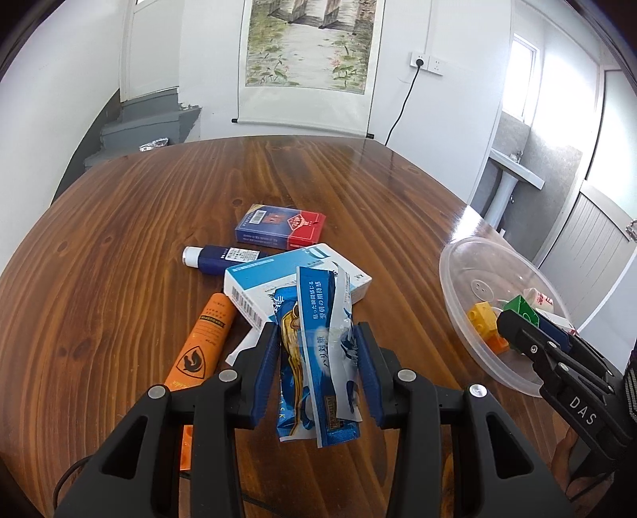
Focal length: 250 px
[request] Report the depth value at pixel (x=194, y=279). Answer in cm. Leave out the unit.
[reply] 21.9
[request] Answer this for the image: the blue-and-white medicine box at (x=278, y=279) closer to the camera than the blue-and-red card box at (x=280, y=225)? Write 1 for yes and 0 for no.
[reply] 1
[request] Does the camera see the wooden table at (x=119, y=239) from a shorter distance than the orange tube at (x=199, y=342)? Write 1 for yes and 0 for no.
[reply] 0
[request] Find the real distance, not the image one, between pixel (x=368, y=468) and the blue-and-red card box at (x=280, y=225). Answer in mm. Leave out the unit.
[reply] 241
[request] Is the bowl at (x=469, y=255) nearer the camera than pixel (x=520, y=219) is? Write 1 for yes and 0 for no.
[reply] 1
